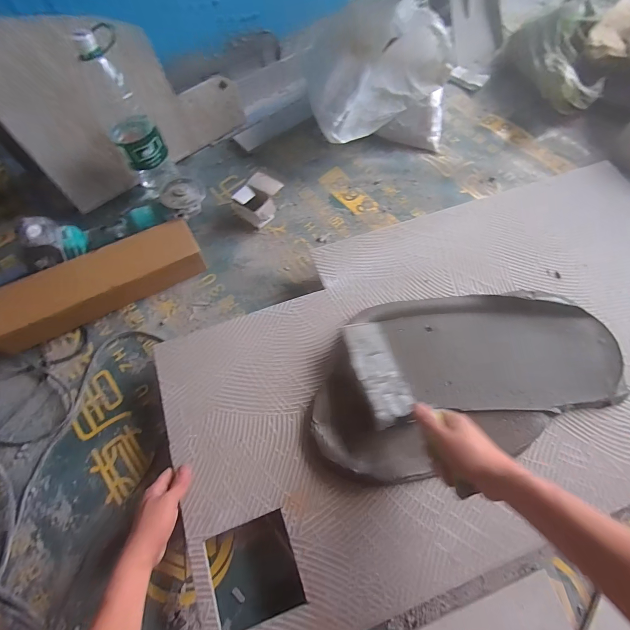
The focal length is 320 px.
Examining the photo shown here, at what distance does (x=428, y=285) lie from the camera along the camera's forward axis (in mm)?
627

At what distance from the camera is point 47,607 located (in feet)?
1.539

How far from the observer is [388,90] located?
0.748 metres

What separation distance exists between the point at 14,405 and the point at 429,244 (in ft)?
2.780

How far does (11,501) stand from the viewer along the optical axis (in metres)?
0.520

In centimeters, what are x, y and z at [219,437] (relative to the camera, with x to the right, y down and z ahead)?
(-15.6, 20.0, 52.5)

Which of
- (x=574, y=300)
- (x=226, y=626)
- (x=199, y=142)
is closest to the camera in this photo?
(x=226, y=626)

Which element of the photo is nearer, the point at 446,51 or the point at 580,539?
the point at 580,539

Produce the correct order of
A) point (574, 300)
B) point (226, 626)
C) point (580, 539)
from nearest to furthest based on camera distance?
point (580, 539)
point (226, 626)
point (574, 300)

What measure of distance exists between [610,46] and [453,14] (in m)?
0.421

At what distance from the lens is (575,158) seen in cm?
82.7

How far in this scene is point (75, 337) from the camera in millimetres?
645

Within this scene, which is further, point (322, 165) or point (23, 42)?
point (322, 165)

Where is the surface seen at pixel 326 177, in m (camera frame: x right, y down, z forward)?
(0.030, -0.346, 0.808)

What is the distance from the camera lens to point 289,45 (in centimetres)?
88.9

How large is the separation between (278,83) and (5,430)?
103.6cm

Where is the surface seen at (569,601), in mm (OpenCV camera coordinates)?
(383, 432, 482)

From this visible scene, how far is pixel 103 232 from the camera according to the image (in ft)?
2.200

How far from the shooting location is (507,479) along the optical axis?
14.06 inches

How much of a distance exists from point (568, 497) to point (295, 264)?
0.577m

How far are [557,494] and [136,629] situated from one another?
1.558ft

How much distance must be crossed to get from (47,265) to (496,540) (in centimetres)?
91.8

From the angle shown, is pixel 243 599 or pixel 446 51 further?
pixel 446 51
